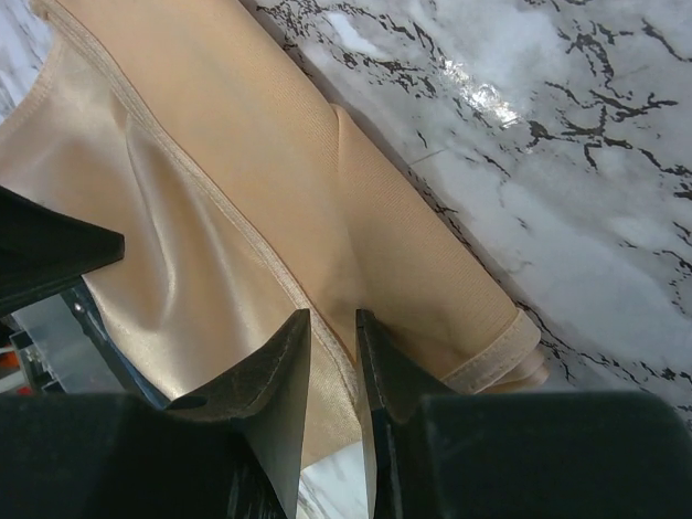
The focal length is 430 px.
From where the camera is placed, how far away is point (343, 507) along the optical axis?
0.228 m

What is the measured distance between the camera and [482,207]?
0.109 m

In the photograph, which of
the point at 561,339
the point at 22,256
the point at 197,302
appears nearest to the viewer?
the point at 561,339

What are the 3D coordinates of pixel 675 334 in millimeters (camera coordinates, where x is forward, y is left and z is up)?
(91, -71, -16)

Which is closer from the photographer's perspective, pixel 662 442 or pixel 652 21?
pixel 662 442

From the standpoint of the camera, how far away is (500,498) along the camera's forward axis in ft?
0.095

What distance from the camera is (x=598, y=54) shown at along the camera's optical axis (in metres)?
0.081

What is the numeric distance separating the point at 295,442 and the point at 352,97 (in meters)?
0.097

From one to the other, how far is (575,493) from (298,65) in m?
0.130

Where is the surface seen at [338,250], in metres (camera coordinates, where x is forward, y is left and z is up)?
(0.143, 0.003, 0.003)

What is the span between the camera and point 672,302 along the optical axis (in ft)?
0.292

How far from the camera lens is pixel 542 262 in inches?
4.11

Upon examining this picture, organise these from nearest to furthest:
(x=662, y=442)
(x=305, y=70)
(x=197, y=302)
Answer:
1. (x=662, y=442)
2. (x=305, y=70)
3. (x=197, y=302)

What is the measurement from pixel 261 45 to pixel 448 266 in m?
0.087

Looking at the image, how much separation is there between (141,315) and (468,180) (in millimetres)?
151

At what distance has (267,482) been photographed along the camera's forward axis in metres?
0.080

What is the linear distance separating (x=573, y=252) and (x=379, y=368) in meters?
0.052

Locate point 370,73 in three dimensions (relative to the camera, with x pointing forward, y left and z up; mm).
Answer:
(116, -7, 50)

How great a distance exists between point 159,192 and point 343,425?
0.129 metres

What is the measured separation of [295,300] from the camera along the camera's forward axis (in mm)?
167

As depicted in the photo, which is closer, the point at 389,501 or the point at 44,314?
the point at 389,501

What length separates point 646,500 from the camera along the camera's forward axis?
0.029 metres

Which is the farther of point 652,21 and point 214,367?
point 214,367
